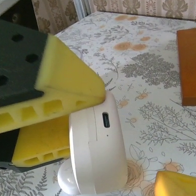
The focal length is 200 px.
Operator: In which lateral direction, left or right, does the case at (97, 147) sit relative to the gripper?
Robot: Right.
Operator: How far is the case at (97, 147) from the tool's pointing line, up or down, in the wrist camera image?
Robot: 1.5 cm up.
Operator: Approach-axis distance from fingertips to the case at (97, 147), please.
Robot: Approx. 0.7 cm.
